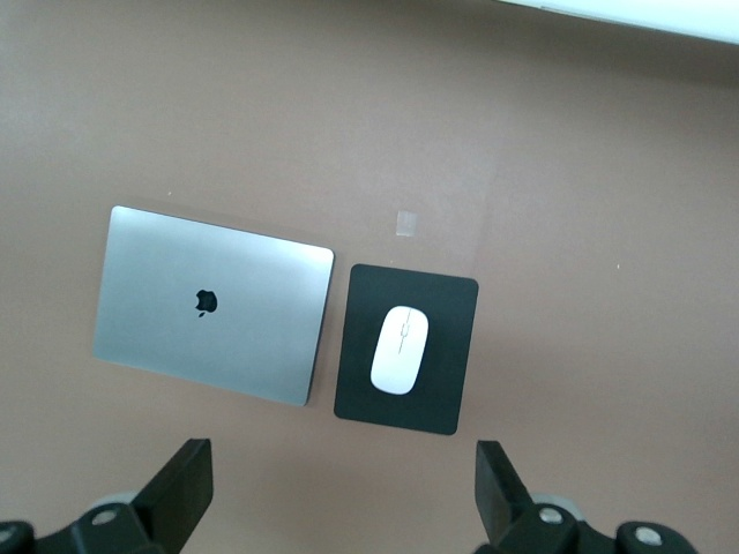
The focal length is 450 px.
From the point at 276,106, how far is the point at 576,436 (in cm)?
56.8

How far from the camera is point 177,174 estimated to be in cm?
58.3

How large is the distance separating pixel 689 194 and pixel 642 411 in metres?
0.272

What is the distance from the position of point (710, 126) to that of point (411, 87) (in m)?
0.355

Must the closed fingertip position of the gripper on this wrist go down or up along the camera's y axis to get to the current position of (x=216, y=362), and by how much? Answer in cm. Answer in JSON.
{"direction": "down", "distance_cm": 4.5}

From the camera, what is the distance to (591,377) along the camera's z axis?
560 mm

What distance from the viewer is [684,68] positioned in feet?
1.702

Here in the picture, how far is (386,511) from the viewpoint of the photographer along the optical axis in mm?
598

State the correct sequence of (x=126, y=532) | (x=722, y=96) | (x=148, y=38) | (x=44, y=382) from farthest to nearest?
(x=44, y=382) → (x=148, y=38) → (x=722, y=96) → (x=126, y=532)

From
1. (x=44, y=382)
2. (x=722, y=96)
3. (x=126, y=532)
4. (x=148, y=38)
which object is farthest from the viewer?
(x=44, y=382)

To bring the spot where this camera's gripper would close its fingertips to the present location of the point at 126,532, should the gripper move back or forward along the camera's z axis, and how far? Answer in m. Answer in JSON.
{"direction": "back", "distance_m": 0.063}

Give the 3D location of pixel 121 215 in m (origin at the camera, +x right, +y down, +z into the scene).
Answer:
(-0.331, -0.088, 0.585)

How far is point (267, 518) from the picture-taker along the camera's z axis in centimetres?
61.4

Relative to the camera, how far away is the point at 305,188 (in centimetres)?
57.0

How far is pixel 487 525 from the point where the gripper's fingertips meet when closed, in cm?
5.6

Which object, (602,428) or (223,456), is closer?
(602,428)

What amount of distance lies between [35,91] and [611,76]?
2.410ft

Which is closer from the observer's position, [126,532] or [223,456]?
[126,532]

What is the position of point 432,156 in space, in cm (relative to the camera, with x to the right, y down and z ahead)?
(7.3, -15.5, 55.3)

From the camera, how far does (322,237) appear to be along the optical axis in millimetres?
573

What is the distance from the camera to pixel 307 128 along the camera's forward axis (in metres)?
0.563

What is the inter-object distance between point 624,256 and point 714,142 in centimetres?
16.5

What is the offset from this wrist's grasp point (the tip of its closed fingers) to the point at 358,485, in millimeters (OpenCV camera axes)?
(-9, 211, 434)

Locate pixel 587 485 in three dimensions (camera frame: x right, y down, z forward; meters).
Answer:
(0.276, 0.262, 0.572)

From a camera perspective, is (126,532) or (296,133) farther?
(296,133)

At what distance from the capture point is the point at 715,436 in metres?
0.552

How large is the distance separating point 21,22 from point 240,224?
391 millimetres
